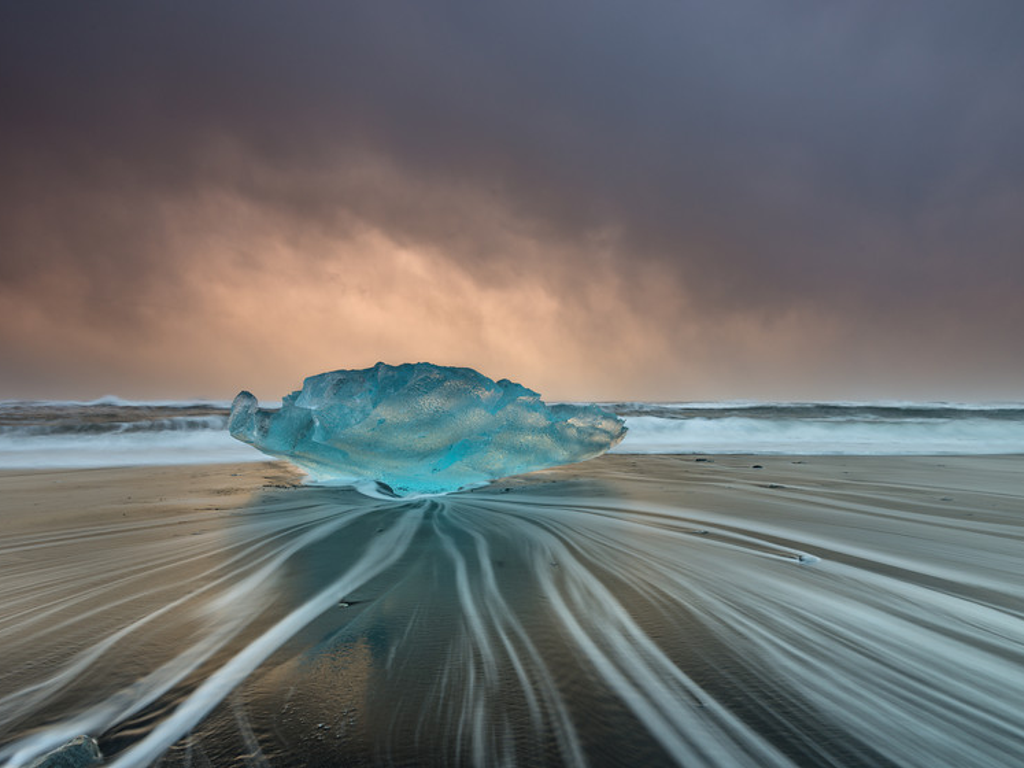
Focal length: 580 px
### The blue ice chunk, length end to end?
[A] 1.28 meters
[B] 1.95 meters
B

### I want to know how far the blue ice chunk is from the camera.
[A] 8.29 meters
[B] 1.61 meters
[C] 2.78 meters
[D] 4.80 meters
C

